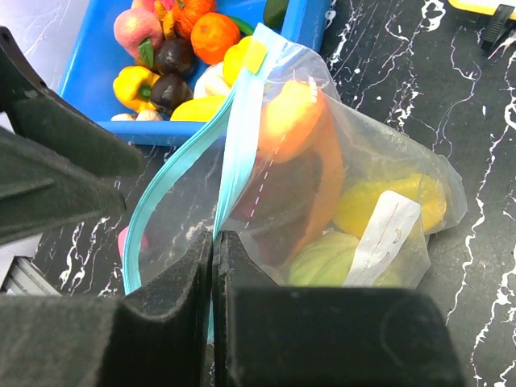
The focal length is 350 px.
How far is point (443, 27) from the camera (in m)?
0.377
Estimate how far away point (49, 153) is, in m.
0.167
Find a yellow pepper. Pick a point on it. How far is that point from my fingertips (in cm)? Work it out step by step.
Where the fingertips would meet: at (214, 237), depth ≈ 14.9 cm
Yellow pepper: at (135, 81), depth ≈ 53.8 cm
Forward = object depth - fingertip depth = 53.8 - 14.9 = 38.9 cm
Right of the fingertips ≈ -14.5 cm
Down from the fingertips ≈ -19.6 cm
Total distance = sqrt(forward^2 + right^2 + down^2) = sqrt(38.9^2 + (-14.5)^2 + (-19.6)^2) = 45.9 cm
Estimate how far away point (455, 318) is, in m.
0.305
